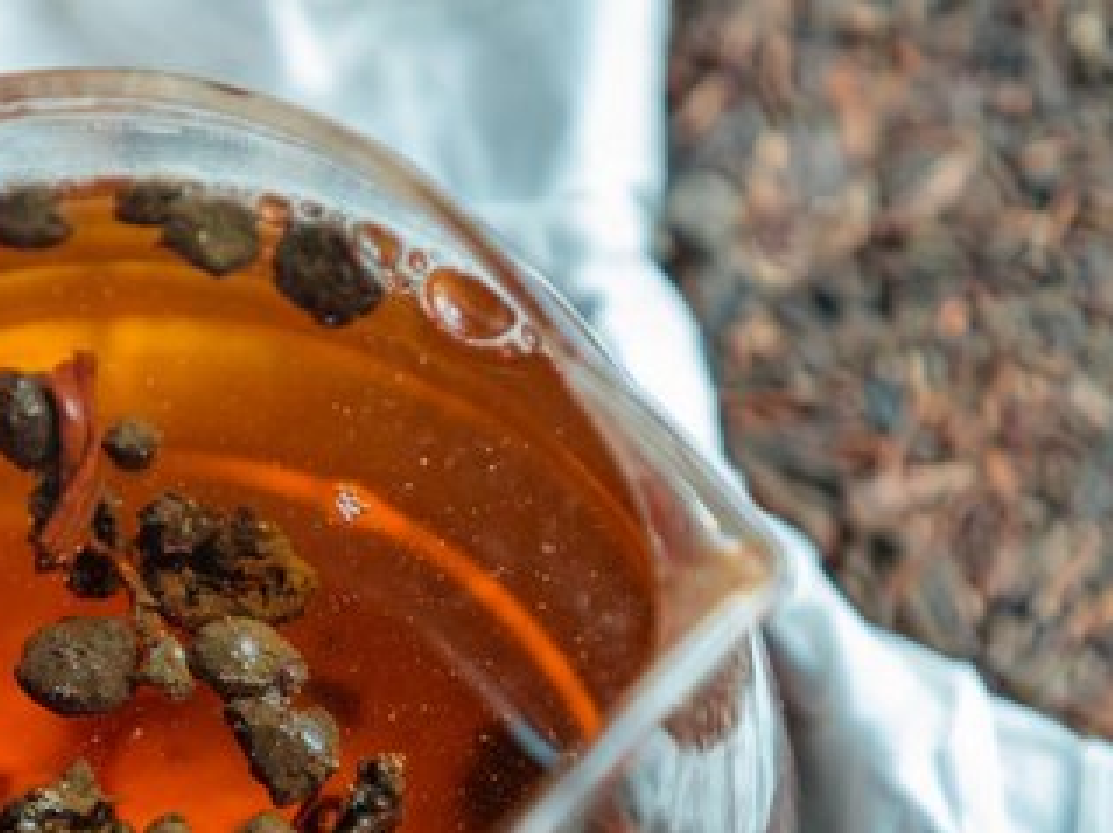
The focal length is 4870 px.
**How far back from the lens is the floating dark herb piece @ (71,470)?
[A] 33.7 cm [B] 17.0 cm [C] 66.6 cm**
[A]

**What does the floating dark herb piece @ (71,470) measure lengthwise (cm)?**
1.5 cm.

